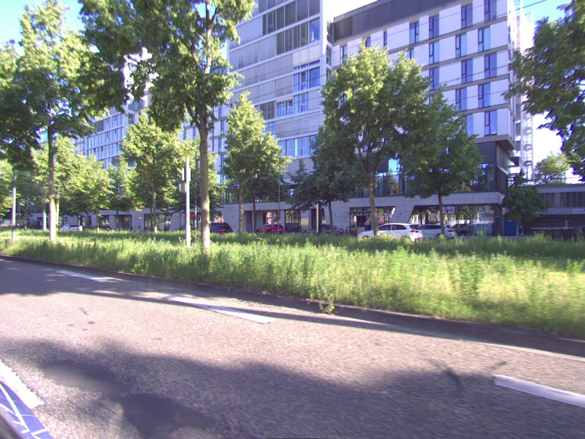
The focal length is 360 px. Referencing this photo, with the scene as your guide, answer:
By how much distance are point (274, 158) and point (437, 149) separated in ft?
34.0

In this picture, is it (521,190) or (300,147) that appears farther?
(300,147)

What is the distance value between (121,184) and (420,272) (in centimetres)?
5746

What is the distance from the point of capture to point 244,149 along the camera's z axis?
23850 mm

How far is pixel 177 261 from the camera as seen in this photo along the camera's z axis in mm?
9094

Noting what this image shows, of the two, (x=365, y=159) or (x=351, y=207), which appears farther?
(x=351, y=207)

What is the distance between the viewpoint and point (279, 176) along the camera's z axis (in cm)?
3954

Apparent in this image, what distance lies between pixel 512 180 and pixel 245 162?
34.7 m

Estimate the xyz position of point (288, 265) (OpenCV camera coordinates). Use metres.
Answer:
(-0.08, 0.87, 7.14)

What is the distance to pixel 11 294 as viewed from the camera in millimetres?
7769

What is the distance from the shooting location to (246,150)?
23392 mm

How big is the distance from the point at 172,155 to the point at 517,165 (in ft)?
122

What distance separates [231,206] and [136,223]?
29.5 meters

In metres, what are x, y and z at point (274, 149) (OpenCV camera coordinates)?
(-1.14, -4.43, 23.74)

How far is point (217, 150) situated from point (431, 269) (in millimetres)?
60292

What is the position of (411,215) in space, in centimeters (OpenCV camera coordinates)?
(1407, -47, 4285)

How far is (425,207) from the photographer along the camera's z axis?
41792 mm

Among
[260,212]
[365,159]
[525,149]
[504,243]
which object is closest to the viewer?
[504,243]

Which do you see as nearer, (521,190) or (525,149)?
(521,190)

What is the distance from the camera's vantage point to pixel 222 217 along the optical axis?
205ft

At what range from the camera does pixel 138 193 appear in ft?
166

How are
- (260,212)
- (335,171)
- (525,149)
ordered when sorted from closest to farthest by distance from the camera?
1. (335,171)
2. (525,149)
3. (260,212)

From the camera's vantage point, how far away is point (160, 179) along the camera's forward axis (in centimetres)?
3045
